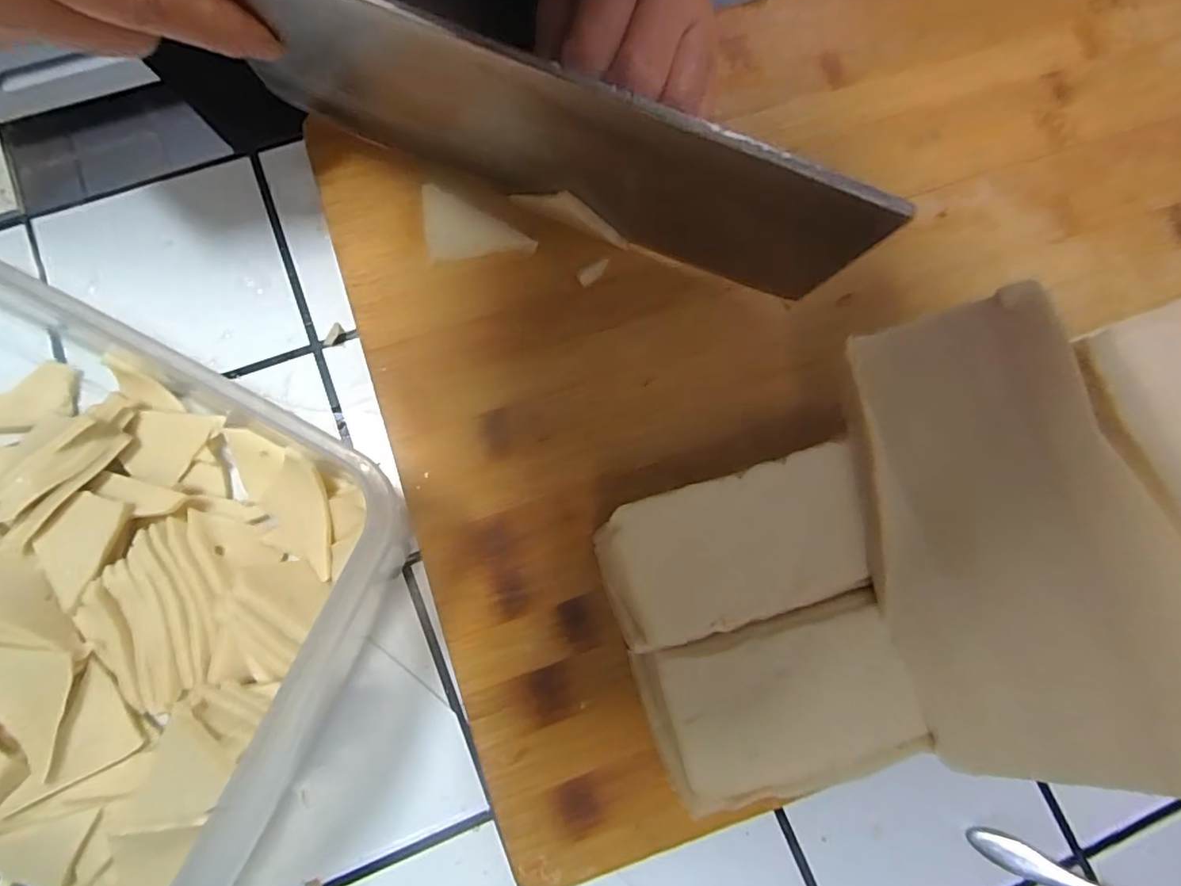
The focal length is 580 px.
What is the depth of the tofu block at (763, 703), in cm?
18.5
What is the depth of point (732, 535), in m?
0.174
